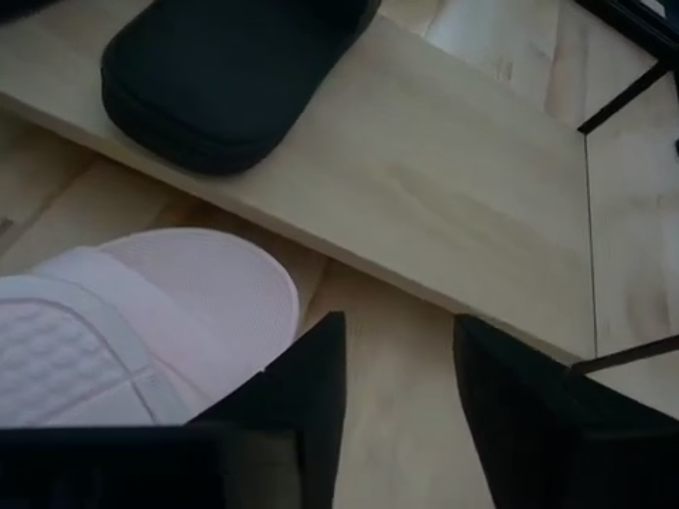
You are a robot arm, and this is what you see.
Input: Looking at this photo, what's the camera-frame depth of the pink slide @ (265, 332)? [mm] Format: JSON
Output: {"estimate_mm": 220}
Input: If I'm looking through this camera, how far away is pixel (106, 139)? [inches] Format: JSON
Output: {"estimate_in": 8.1}
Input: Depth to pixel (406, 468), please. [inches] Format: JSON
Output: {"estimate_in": 9.2}
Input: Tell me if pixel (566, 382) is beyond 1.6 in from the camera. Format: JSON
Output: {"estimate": true}
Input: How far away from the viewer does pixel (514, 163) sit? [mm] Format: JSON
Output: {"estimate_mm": 300}
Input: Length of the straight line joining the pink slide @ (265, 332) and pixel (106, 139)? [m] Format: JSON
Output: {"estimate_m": 0.111}
